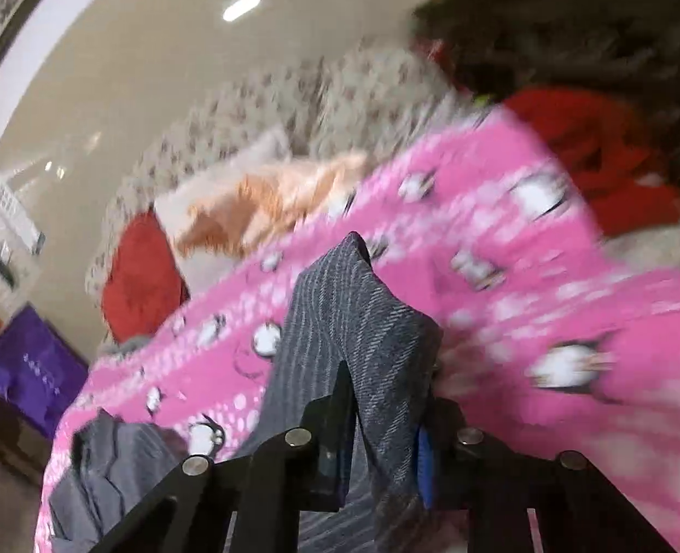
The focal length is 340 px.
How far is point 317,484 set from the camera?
6.5 cm

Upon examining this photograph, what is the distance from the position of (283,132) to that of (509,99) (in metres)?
0.52

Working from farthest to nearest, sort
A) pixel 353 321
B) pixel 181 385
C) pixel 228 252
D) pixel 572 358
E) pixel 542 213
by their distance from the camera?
pixel 228 252 > pixel 181 385 > pixel 542 213 > pixel 572 358 > pixel 353 321

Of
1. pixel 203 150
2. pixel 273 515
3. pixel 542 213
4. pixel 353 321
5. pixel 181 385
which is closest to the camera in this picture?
pixel 273 515

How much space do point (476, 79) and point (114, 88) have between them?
3.742ft

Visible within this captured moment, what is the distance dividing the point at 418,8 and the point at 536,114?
810 mm

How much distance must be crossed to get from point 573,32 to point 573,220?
0.38 m

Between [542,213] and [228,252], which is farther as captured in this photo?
[228,252]

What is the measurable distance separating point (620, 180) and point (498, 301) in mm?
221

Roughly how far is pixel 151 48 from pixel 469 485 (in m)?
1.23

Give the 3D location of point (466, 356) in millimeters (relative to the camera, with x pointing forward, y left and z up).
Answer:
(201, -80, -51)

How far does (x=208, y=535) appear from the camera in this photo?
4.9cm

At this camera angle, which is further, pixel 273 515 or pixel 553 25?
pixel 553 25

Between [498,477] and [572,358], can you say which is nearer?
[498,477]

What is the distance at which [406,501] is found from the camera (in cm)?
8.3

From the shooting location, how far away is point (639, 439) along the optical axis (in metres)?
0.09

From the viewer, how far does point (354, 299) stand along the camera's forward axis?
11.7 cm

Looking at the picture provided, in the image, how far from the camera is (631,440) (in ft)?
0.29

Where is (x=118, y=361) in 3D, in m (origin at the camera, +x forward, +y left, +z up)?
(0.584, 0.469, -0.172)

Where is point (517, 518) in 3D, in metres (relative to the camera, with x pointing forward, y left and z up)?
(0.043, -0.031, -0.044)

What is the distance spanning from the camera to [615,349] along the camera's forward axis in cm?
12.3

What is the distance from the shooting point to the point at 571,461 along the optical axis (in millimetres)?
55

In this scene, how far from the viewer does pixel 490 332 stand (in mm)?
203
